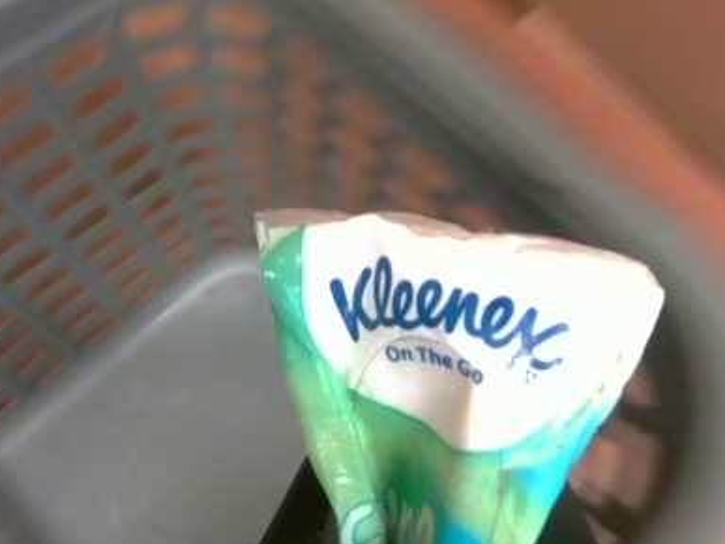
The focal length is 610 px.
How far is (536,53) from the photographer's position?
581 millimetres

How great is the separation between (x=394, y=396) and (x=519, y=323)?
1.7cm

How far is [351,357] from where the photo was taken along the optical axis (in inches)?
2.94

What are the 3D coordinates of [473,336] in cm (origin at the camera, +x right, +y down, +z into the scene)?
(1.3, 0.7, 6.9)

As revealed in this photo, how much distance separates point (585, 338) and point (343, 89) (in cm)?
20.4

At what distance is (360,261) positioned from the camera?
2.92 inches

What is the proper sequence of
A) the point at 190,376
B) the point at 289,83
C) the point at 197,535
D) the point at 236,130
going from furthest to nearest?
the point at 190,376
the point at 197,535
the point at 236,130
the point at 289,83

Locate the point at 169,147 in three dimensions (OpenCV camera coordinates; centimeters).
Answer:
(-10.0, -6.5, 32.2)

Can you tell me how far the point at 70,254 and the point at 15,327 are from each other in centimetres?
5.2

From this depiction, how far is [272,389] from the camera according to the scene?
1.364ft

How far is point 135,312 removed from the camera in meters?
0.41

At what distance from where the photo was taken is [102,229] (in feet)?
1.10

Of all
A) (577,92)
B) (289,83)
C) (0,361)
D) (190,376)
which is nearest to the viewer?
(289,83)

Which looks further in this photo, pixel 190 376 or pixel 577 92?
pixel 577 92

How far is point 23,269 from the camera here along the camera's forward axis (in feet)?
1.02

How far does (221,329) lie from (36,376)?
115 mm

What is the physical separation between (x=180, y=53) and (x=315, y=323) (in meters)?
0.24

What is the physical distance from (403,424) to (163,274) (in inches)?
14.31

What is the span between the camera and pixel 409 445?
0.07 m

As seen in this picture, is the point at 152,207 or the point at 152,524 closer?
the point at 152,207

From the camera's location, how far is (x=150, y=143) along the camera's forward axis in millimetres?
312

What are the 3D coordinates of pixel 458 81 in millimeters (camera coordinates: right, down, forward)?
(33, -66, 211)

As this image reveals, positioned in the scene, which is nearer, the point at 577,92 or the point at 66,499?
the point at 66,499
